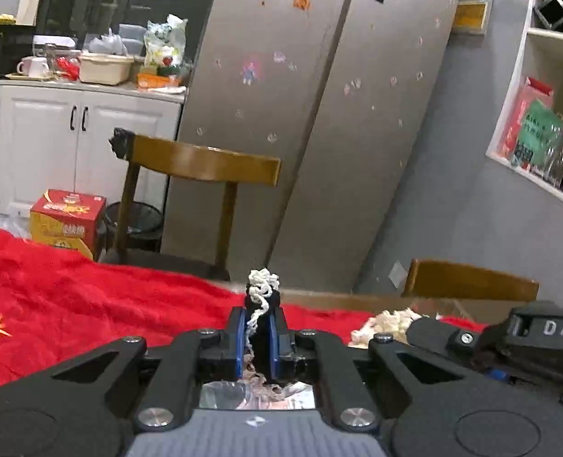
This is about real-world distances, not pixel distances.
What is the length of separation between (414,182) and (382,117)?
1.111 feet

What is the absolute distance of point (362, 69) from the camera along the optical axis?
1141 mm

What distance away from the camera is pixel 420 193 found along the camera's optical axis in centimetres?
137.5

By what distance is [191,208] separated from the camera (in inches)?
48.84

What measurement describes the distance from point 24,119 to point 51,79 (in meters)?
0.23

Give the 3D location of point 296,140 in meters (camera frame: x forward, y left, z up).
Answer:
(1.221, -0.058, 0.321)

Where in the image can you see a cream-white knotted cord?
(261, 289)

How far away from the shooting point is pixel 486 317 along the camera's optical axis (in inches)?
20.60

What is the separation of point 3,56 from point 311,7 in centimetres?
140.6

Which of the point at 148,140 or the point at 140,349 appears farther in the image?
the point at 148,140

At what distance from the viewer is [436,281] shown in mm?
626

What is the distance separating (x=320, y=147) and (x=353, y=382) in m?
1.23

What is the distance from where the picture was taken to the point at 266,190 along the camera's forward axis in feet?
4.21

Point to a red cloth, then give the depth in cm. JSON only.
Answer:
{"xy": [43, 278], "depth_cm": 27.5}

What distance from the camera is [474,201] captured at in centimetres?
111.2

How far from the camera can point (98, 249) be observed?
1403 millimetres

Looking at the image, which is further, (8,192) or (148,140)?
(8,192)

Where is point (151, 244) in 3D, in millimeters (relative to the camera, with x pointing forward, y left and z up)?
(1316, 527, -61)

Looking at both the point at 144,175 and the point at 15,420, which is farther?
the point at 144,175
